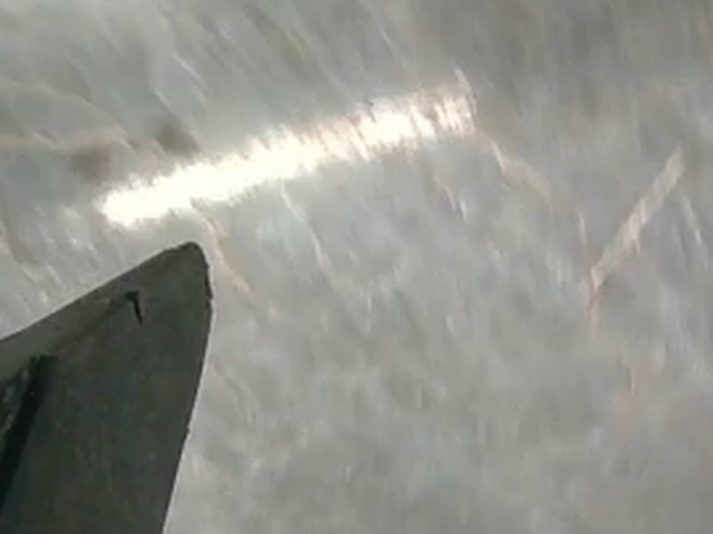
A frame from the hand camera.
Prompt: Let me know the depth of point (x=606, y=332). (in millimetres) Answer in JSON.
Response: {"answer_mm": 390}

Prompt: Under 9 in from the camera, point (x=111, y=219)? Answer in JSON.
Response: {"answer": false}

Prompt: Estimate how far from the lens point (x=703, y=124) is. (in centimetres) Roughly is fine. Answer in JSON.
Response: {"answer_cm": 32}

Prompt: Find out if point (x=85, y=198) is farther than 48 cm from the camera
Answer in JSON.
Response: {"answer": false}

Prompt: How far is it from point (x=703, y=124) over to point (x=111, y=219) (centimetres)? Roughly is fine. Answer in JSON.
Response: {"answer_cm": 19}

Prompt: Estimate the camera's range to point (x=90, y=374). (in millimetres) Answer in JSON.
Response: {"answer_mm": 113}

